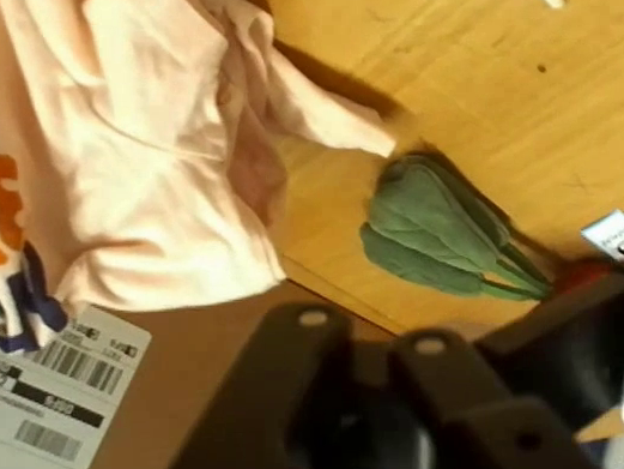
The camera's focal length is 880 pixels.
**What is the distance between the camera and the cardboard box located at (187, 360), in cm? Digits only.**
58.5

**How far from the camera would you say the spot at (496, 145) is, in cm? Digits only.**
45.3

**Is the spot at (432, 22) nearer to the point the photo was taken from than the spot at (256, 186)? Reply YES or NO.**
YES

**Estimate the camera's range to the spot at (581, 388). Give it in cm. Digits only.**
13.4

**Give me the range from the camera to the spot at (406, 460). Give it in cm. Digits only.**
11.7

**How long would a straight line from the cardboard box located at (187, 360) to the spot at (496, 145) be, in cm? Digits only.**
25.2

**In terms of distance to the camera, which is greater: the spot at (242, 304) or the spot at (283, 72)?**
spot at (242, 304)

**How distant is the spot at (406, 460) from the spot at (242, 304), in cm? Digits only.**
50.4

